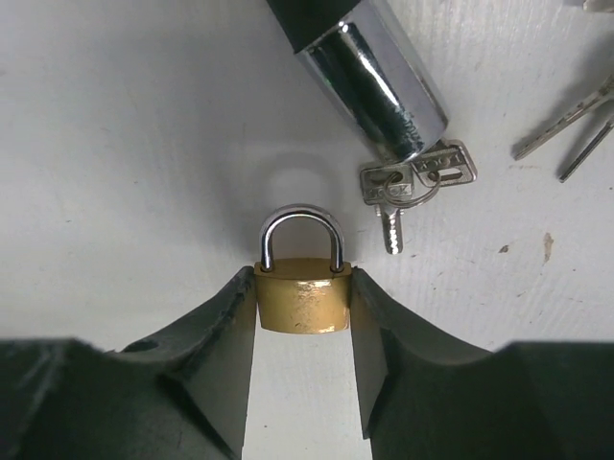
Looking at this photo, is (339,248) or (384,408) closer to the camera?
(384,408)

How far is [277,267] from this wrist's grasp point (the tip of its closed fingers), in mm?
11

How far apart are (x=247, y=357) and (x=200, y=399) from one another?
46 millimetres

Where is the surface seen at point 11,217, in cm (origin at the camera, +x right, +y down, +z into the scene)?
(-12.0, -0.6, 14.9)

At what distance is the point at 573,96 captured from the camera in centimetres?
11.1

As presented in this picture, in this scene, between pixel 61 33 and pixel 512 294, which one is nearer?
pixel 61 33

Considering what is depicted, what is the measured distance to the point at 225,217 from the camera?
0.474ft

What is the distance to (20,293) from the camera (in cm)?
17.6

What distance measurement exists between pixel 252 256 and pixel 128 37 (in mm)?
87

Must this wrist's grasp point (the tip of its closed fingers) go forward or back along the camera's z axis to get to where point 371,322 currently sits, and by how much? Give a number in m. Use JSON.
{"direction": "back", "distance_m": 0.056}

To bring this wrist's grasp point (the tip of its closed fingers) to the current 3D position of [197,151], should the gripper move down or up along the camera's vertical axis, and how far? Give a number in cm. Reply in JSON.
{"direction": "up", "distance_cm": 4.5}

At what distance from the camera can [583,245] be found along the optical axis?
0.476 ft

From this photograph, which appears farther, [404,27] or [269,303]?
[269,303]

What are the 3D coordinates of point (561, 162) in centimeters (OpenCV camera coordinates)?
(8.5, -2.4, 12.4)

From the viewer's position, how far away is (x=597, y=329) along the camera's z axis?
0.174 m

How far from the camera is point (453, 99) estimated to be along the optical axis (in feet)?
0.372

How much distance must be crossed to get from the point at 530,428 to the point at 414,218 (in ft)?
0.364

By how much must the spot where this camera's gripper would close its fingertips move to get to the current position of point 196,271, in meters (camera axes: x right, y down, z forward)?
(-0.047, -0.001, 0.013)

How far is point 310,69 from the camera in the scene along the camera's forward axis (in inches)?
3.67

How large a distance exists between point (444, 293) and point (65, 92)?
0.162m

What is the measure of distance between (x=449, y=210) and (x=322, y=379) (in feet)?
0.408

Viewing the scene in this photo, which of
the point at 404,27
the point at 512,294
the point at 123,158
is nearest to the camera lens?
the point at 404,27

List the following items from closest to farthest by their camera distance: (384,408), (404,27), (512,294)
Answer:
(384,408) → (404,27) → (512,294)

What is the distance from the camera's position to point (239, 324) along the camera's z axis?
0.308ft

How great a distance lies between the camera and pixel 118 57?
0.110 meters

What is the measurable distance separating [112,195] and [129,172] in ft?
0.045

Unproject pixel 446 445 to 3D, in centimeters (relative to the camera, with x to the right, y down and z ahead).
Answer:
(2.0, 3.0, 5.3)
